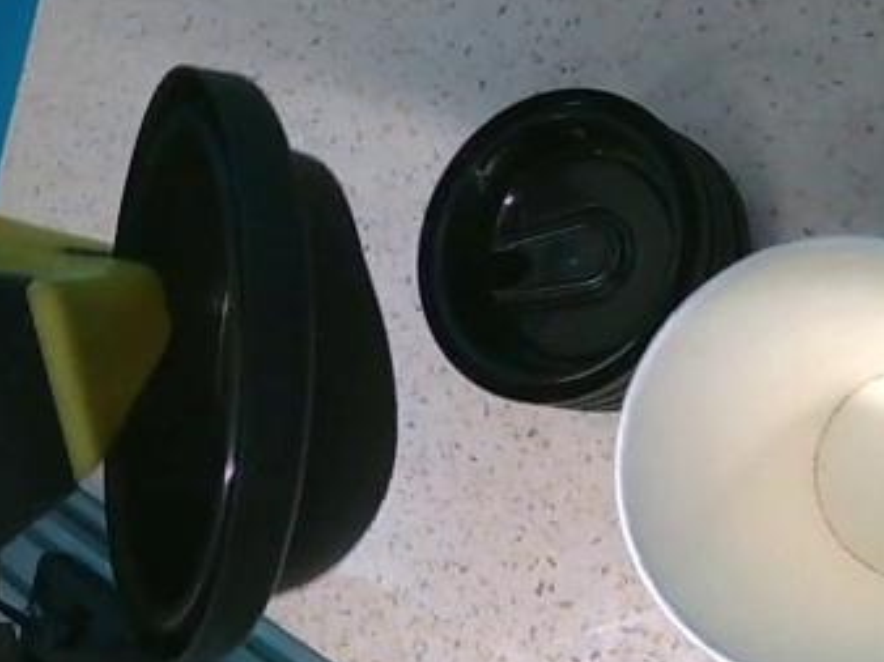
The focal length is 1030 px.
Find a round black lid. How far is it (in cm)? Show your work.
Location: (581, 215)
Edge pixels: (461, 367), (665, 126)
Size in pixels = sqrt((665 - 461)^2 + (367 - 126)^2) = 316 px
True size ≈ 8.8 cm
Depth = focal length * true size / size in pixels = 1030 * 8.8 / 316 = 28.7 cm
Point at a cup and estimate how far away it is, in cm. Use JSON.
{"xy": [853, 469], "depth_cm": 29.1}
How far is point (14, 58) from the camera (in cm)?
57.2
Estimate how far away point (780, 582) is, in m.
0.25
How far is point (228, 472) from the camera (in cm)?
12.5
